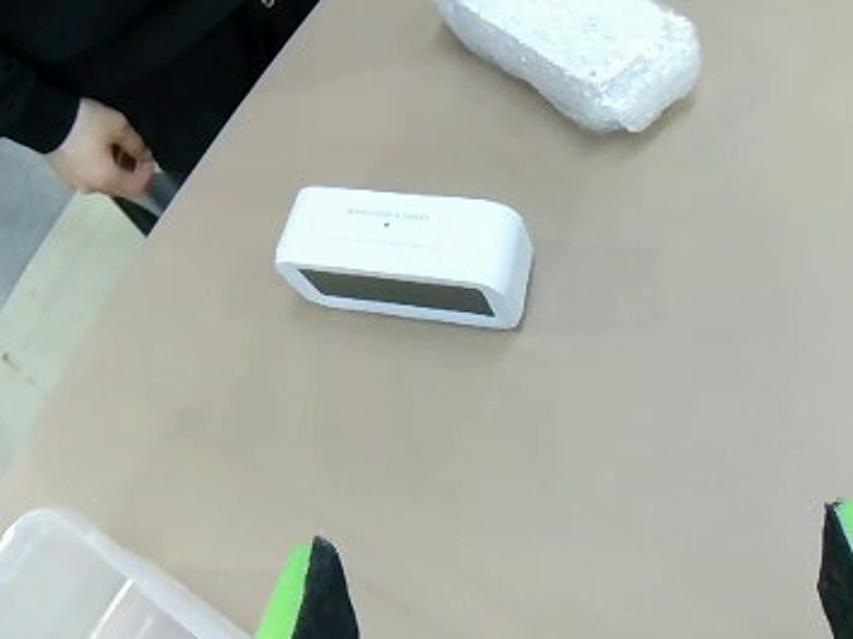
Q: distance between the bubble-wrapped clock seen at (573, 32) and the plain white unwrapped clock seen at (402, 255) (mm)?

174 mm

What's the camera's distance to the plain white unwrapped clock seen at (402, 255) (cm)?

45.0 cm

